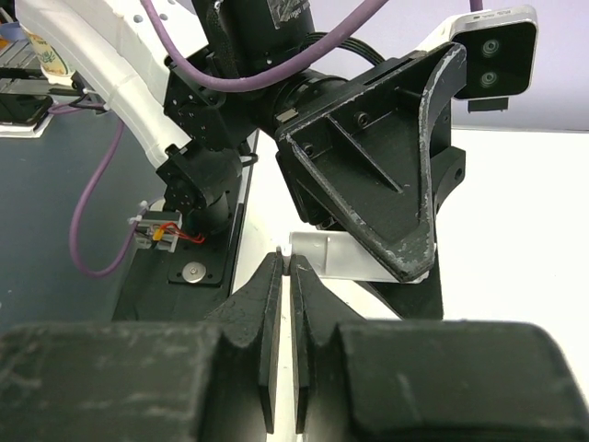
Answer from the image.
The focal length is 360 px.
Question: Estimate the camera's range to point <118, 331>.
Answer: Approximately 33 mm

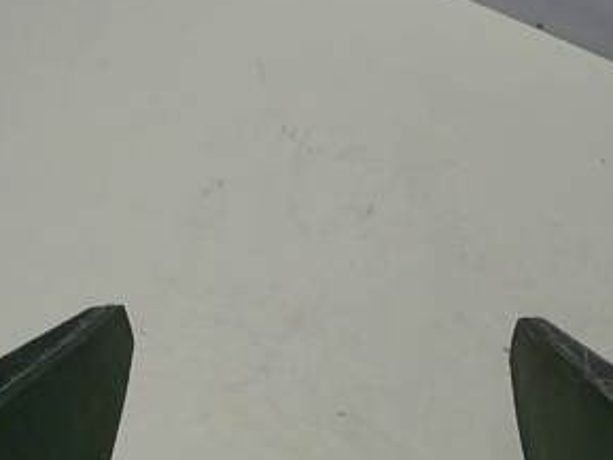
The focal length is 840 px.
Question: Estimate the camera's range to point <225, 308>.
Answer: Approximately 448 mm

